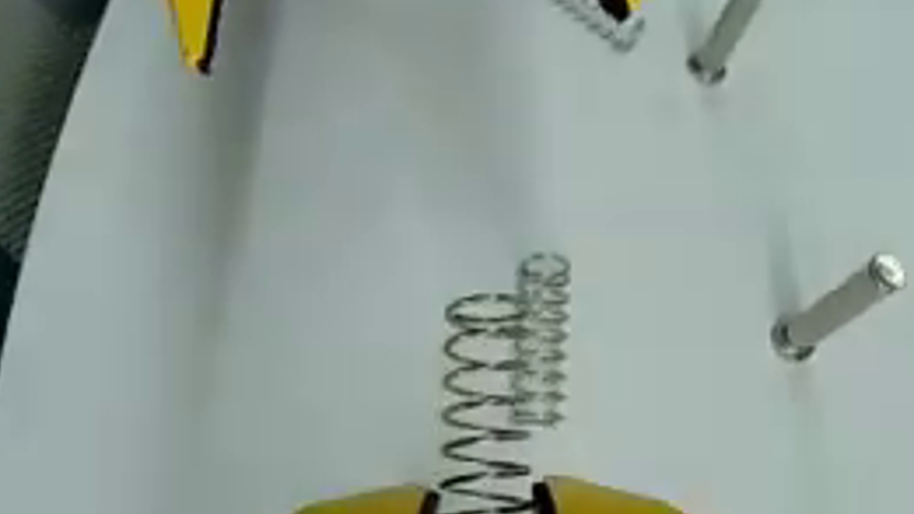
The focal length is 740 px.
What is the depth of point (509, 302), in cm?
22.5
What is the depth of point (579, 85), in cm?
27.4
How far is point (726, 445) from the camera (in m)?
0.206
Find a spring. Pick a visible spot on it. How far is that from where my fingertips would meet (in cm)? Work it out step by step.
Where the fingertips would meet: pixel (478, 507), depth ≈ 12.5 cm
Spring: pixel (506, 337), depth ≈ 21.8 cm
Ahead = object depth − fingertip depth = 21.8 − 12.5 = 9.3 cm
Right of the fingertips ≈ 1.1 cm
Down from the fingertips ≈ -1.1 cm
Total distance = √(ahead² + right² + down²) = √(9.3² + 1.1² + (-1.1)²) = 9.4 cm
